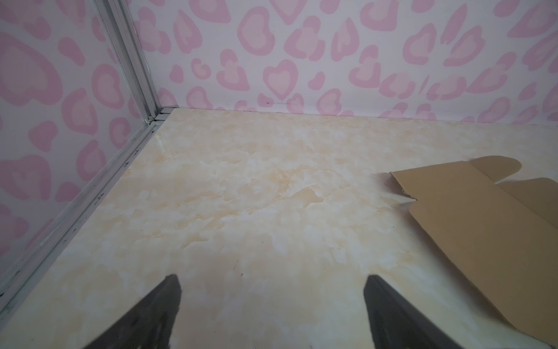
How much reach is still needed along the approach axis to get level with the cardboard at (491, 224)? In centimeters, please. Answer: About 12.7 cm
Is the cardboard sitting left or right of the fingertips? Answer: Right
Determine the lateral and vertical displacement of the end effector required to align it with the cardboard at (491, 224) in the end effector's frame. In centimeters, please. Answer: Right: 27.7 cm, then down: 7.4 cm
